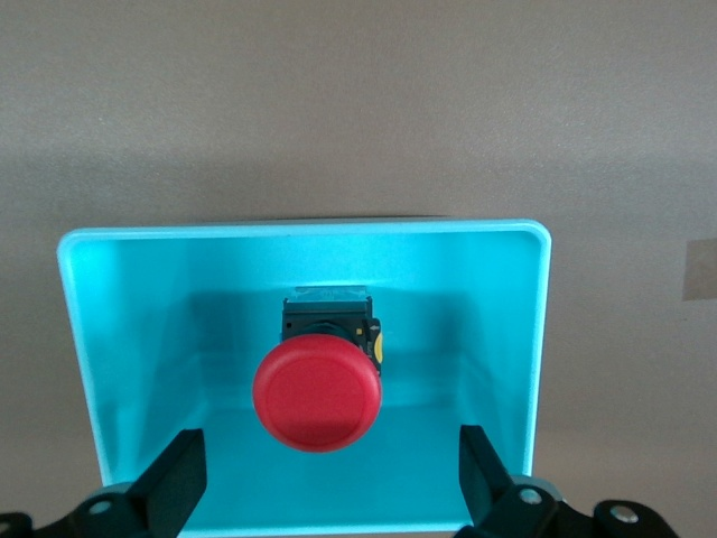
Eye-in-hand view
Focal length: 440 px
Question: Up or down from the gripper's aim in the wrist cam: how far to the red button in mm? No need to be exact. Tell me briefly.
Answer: Offset is 33 mm up.

